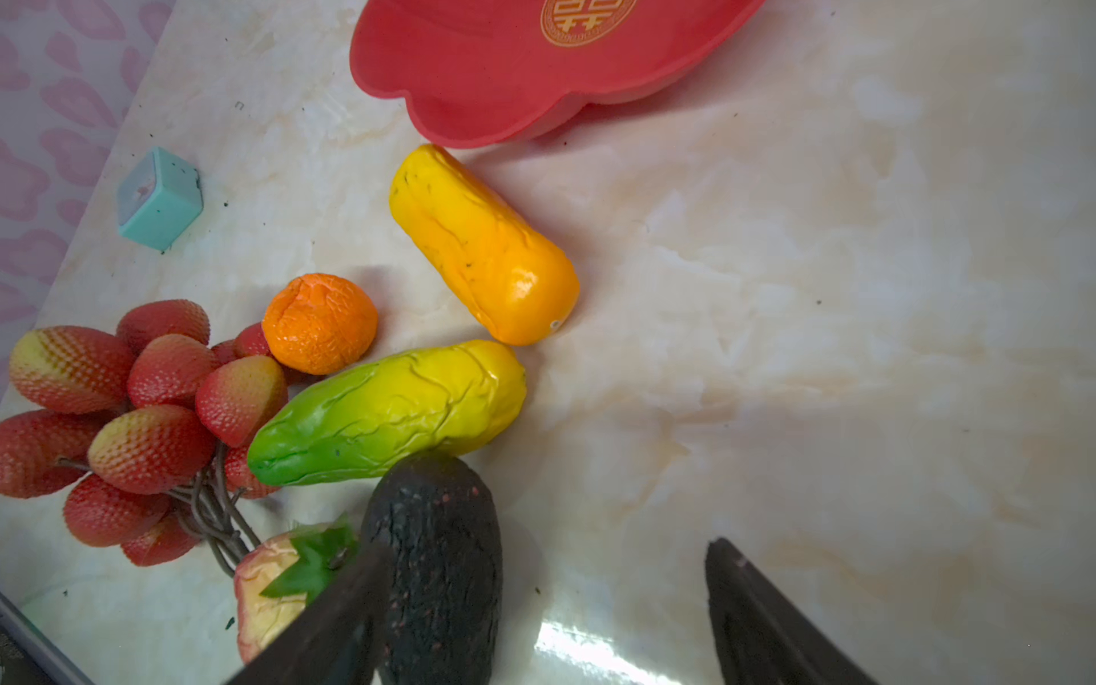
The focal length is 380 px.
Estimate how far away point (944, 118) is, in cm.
13.9
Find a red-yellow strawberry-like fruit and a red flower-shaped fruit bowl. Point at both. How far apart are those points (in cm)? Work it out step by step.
Red-yellow strawberry-like fruit: at (150, 450), depth ~ 15.7 cm
Red flower-shaped fruit bowl: at (492, 67), depth ~ 23.0 cm
Difference across the image ~ 23.5 cm
Depth difference = 23.0 - 15.7 = 7.3 cm
Total distance = sqrt(difference across the image**2 + depth difference**2) = sqrt(23.5**2 + 7.3**2) = 24.6 cm
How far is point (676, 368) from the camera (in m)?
0.15
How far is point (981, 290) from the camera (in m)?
0.12
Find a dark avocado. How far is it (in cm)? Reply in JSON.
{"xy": [431, 515], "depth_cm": 12.3}
